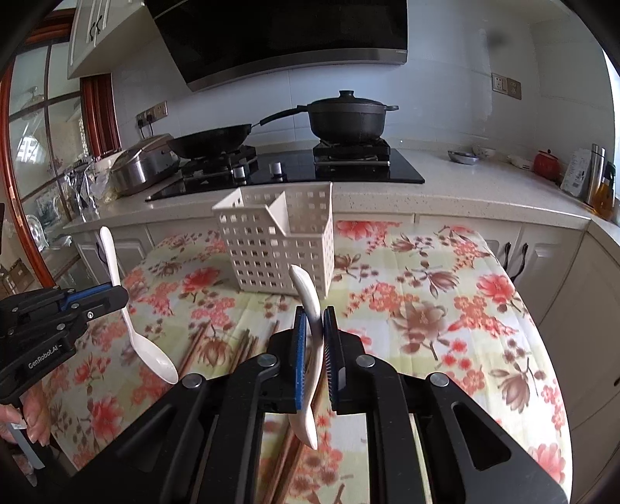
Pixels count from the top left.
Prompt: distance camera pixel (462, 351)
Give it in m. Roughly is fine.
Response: 0.23 m.

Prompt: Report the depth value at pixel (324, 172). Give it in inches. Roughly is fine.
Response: 22 in.

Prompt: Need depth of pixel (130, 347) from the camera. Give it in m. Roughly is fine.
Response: 0.28 m.

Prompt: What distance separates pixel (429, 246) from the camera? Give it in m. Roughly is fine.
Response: 0.43 m.

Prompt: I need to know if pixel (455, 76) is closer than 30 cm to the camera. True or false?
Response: False.

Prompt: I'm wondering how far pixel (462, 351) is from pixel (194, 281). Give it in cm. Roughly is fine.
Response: 45 cm.

